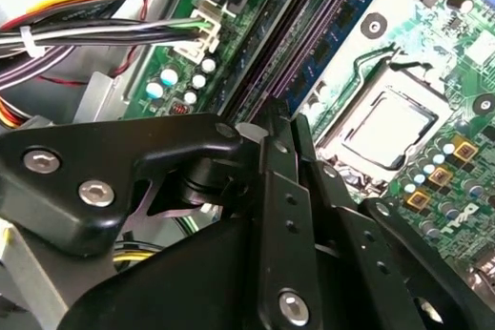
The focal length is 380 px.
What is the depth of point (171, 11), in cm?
16.8
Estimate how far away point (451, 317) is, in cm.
9.4
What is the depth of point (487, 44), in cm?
17.6
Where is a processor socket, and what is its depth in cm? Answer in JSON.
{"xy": [395, 113], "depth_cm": 18.8}
